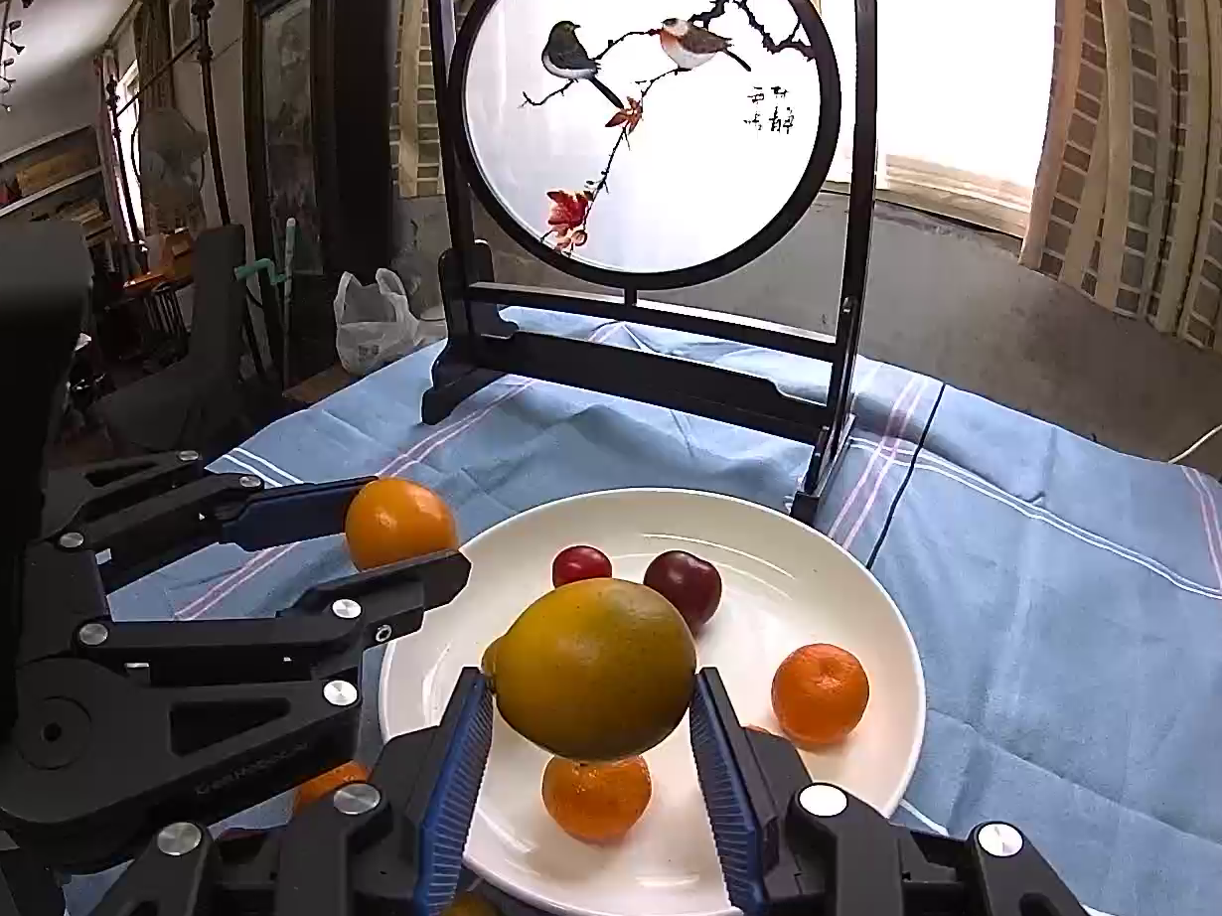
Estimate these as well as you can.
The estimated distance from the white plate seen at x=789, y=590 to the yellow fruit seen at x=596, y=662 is 9.8 inches.
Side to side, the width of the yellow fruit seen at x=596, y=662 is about 1.5 inches.
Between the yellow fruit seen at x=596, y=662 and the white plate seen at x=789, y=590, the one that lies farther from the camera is the white plate.
